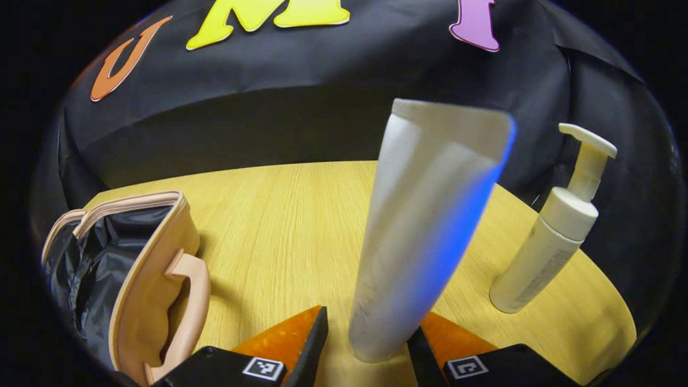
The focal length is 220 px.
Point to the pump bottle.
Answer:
[549, 242]

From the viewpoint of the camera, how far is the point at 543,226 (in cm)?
9.4

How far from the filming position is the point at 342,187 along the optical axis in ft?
1.125

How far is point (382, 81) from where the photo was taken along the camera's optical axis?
360 mm

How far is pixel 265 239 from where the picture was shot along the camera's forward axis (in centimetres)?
23.0

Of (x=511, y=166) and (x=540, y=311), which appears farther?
(x=511, y=166)

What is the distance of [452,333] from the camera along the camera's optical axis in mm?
81

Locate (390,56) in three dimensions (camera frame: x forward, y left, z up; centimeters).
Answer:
(33.3, -7.6, 30.2)

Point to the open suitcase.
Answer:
[145, 289]

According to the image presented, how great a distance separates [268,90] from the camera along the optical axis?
341mm

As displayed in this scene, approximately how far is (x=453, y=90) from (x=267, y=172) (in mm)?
426

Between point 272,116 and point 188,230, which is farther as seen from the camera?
point 272,116

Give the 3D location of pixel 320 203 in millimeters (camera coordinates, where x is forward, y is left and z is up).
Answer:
(299, 32, -15)

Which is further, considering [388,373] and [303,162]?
[303,162]

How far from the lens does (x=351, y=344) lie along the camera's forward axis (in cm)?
10.7

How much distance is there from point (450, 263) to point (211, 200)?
1.162 ft

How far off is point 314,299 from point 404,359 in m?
0.091

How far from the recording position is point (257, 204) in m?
0.299

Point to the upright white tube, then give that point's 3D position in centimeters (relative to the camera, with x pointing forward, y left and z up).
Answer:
(418, 227), at (5.5, -2.0, -1.0)

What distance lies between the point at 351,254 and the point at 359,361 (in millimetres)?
119

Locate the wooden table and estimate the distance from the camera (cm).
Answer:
[274, 207], 29.1 cm
